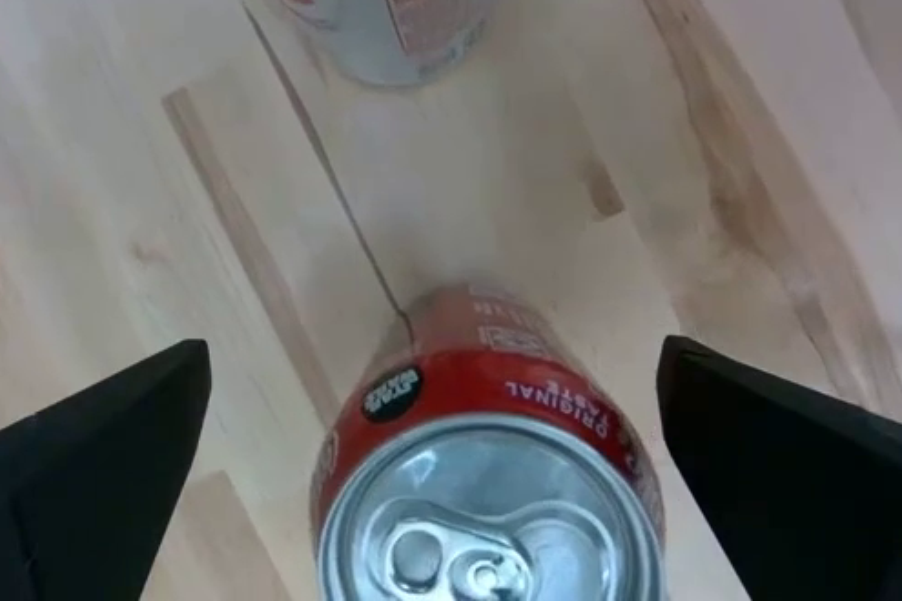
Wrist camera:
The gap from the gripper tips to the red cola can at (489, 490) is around 0.9 inches.
